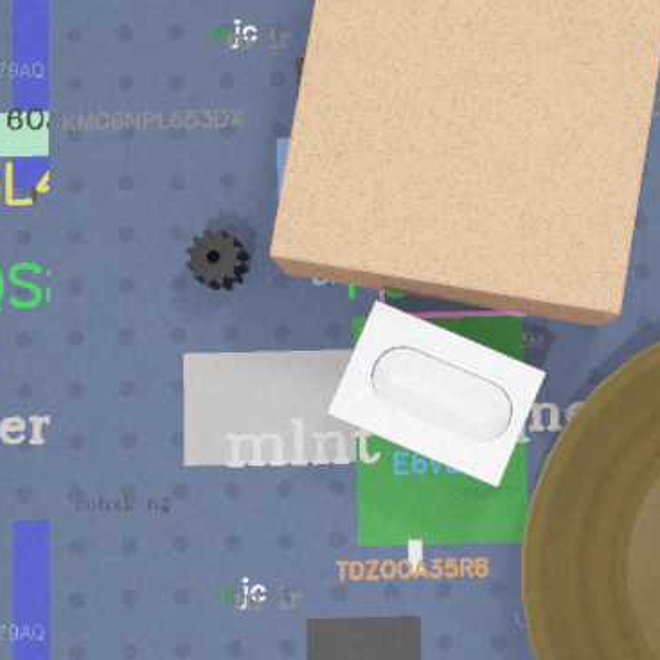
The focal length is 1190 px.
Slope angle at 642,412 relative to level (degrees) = 25°
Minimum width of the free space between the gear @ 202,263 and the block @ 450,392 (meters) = 0.06 m
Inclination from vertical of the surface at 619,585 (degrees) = 70°
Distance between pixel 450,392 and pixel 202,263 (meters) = 0.11 m
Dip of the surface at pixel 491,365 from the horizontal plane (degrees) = 0°
